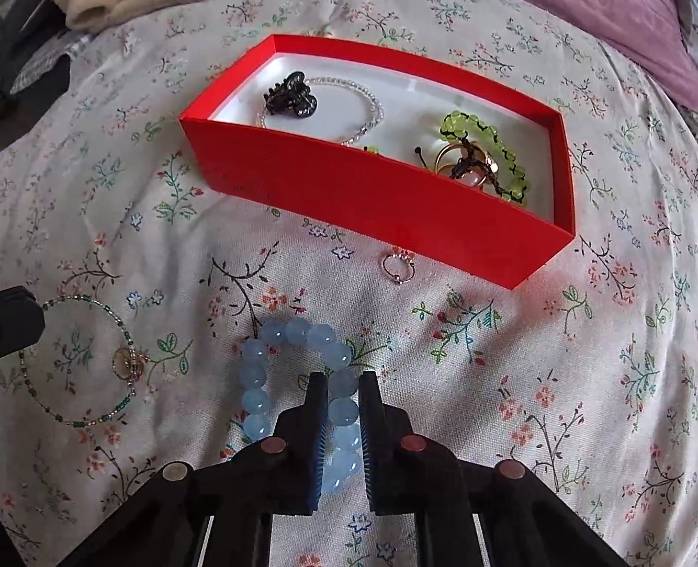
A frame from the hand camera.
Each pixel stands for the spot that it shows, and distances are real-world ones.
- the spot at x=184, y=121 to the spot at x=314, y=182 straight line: 7.1cm
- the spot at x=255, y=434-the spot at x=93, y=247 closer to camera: The spot at x=255, y=434
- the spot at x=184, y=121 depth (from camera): 12.3cm
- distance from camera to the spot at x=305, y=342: 13.9cm
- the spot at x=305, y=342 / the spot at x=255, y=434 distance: 4.6cm
